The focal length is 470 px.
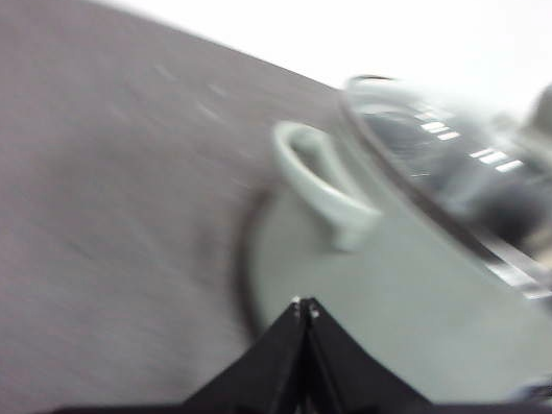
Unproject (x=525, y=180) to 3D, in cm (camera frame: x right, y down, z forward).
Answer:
(14.4, -1.5, 26.7)

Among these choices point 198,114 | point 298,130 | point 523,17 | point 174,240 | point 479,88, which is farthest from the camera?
point 479,88

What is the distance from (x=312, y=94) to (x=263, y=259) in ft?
1.552

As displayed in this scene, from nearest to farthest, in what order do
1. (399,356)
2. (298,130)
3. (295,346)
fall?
(295,346)
(399,356)
(298,130)

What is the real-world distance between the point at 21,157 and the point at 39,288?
116mm

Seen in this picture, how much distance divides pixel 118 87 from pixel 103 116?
0.215ft

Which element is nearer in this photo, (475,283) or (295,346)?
(295,346)

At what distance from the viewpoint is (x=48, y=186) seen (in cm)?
31.7

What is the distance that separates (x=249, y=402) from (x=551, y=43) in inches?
36.58

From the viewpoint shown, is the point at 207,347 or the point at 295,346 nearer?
the point at 295,346

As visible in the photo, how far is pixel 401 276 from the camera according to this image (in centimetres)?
19.9

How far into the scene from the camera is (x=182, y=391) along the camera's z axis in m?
0.237

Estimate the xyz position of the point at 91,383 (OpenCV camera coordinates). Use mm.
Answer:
(-85, 81, 223)

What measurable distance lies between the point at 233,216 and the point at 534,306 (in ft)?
0.789

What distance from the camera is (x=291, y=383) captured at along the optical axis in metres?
0.097

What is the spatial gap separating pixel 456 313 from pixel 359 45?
2.163 ft

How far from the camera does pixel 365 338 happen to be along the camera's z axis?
0.213 meters

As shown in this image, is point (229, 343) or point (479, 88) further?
point (479, 88)

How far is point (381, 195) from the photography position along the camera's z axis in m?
0.204

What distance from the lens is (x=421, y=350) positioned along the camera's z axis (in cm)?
19.9

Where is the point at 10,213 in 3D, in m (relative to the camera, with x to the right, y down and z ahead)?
(-0.153, 0.004, 0.286)

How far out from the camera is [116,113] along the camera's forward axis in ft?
1.396

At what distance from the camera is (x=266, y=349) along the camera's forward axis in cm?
9.8
